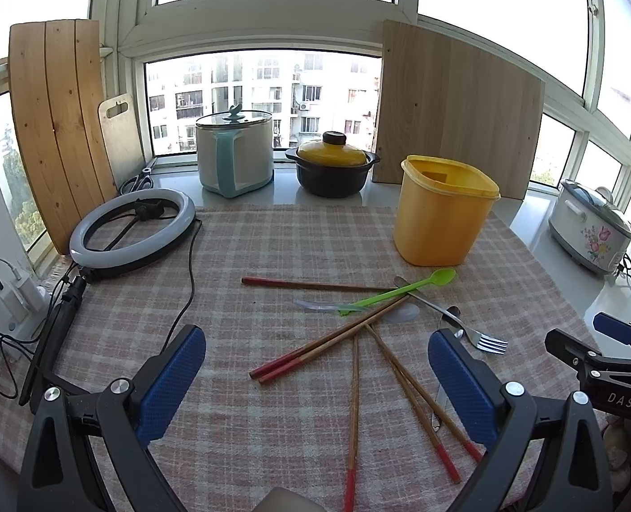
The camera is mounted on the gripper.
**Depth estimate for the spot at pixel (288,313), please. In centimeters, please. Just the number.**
31.9

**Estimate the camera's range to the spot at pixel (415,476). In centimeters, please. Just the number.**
17.3

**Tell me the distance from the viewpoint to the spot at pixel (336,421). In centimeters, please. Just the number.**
22.0

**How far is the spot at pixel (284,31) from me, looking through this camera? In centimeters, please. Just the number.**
45.8

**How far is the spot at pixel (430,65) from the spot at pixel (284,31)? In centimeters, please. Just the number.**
34.3

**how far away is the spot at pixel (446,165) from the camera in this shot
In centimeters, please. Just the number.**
40.0

